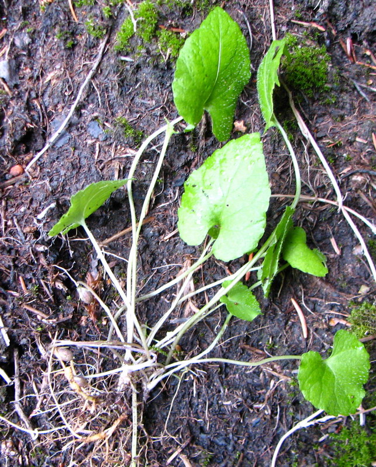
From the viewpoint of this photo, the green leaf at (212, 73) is 23.9 centimeters away.
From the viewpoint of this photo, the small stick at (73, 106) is 27.1 centimeters away.
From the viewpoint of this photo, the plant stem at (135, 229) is 24.9 centimeters away.
